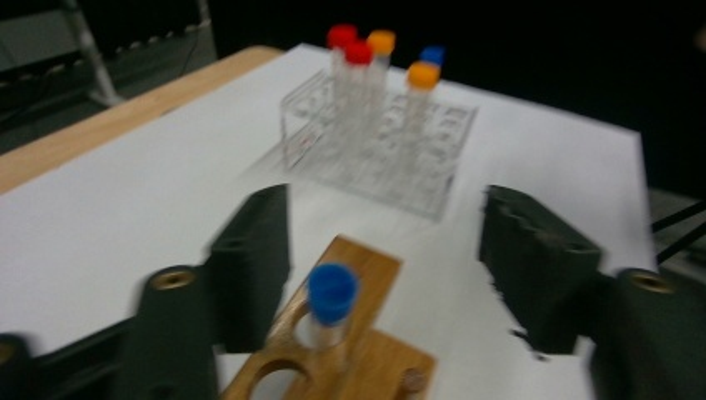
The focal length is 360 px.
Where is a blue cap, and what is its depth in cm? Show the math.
Pixel: (332, 277)
Edge pixels: (333, 264), (333, 324)
Size in pixels = 324 − 264 = 60 px
Real size ≈ 1.9 cm
Distance from the camera = focal length × real size ÷ size in pixels = 360 × 1.9 ÷ 60 = 11.4 cm
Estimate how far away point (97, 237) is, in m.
0.276
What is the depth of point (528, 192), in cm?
34.7
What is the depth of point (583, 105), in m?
0.845
